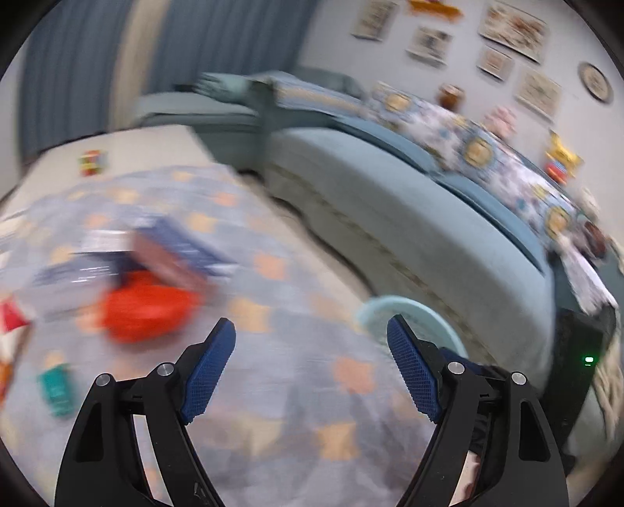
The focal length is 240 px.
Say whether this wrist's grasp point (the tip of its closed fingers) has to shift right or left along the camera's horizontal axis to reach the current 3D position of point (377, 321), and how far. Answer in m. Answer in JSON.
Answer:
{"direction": "right", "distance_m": 0.141}

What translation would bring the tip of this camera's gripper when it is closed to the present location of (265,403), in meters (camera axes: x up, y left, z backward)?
(-0.107, 0.046, -0.069)

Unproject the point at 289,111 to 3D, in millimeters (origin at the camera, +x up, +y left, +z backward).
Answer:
(755, 119, -1066)

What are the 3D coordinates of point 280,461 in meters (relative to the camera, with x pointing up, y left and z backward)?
(-0.183, 0.029, -0.158)

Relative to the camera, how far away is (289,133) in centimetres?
106.5

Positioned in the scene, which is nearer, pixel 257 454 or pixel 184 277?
pixel 257 454

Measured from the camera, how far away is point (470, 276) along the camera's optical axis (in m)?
0.636

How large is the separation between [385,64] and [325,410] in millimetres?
2121

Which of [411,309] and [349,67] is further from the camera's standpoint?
[349,67]

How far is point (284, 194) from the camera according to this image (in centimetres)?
120.5

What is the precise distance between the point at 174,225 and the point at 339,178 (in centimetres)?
78.3

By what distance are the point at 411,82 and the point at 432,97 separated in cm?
20.9

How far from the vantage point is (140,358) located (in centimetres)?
18.6

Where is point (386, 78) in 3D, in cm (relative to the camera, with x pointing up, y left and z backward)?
(140.2, -57.5, -141.6)

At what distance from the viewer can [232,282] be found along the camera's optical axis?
30.4 centimetres

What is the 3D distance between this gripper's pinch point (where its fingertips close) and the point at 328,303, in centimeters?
19.8

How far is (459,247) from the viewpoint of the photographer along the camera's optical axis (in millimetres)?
648

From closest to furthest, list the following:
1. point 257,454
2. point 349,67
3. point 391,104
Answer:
point 257,454 → point 391,104 → point 349,67

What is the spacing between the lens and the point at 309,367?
9.64 inches

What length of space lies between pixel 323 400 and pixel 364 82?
2.121 m

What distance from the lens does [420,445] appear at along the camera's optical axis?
0.627ft

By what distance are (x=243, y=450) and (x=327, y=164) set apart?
0.974 m

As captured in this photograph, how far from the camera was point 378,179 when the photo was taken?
2.682 ft

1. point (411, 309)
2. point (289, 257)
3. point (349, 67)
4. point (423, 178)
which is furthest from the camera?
point (349, 67)

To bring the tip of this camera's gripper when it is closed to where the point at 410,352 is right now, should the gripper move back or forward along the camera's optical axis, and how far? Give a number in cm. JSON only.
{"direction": "back", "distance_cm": 4.4}

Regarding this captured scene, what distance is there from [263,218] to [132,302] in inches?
11.74

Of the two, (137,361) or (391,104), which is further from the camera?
(391,104)
